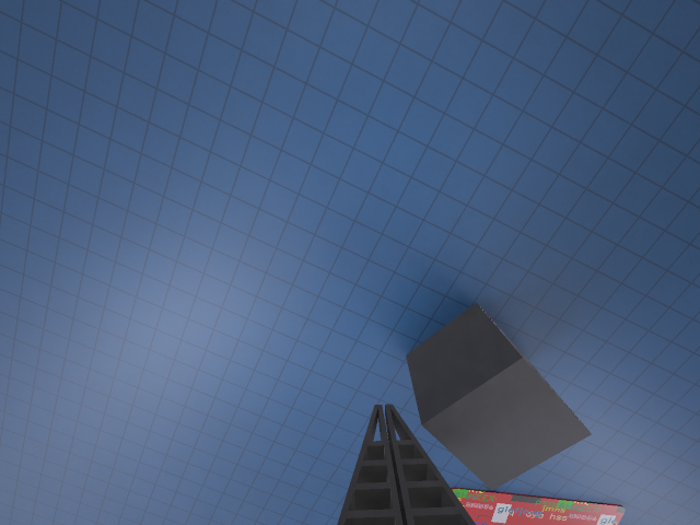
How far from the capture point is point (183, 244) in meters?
0.12

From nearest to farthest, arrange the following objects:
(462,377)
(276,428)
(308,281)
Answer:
(462,377) < (308,281) < (276,428)

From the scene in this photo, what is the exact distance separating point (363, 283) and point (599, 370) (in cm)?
10.5

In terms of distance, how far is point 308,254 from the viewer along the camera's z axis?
0.12 metres

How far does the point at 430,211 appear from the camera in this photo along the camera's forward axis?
0.357 feet

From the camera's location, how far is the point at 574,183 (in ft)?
0.34

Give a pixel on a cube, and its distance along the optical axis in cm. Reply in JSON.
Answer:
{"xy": [488, 400], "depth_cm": 8.9}

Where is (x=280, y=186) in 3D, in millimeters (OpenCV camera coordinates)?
(-25, -27, 108)

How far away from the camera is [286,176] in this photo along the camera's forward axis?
10.7cm

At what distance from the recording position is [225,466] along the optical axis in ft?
0.49

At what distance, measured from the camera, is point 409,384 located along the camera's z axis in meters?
0.13

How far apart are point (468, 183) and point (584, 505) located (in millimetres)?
168

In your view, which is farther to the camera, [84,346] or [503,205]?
[84,346]

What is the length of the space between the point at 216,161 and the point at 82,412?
0.14m

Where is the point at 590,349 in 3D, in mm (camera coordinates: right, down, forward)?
(97, 35, 123)

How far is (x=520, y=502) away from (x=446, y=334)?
0.346 feet

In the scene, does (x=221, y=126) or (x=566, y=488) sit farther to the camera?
(x=566, y=488)

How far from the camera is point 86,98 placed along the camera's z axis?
102 mm
